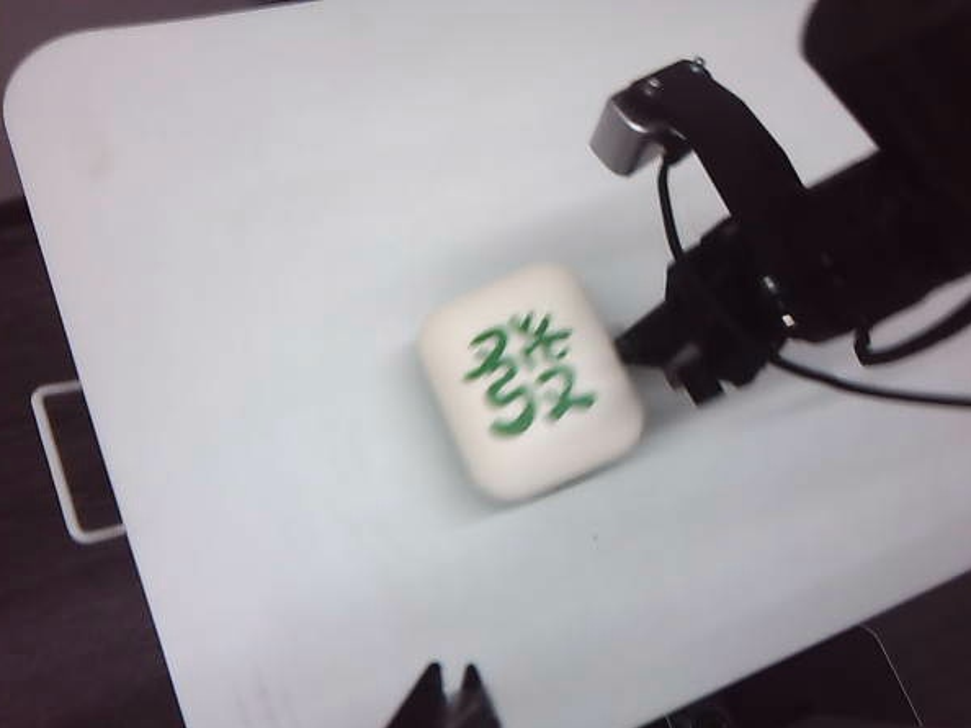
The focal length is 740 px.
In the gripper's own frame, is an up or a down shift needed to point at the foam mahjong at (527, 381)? Down
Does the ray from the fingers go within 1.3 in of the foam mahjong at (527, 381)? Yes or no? No
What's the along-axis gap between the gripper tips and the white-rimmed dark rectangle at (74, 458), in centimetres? 26.1 cm
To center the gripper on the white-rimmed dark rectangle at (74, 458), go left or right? Left
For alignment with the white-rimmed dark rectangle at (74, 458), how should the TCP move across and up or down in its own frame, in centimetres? Left 22.9 cm / down 14.1 cm
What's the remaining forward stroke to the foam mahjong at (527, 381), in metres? 0.230 m
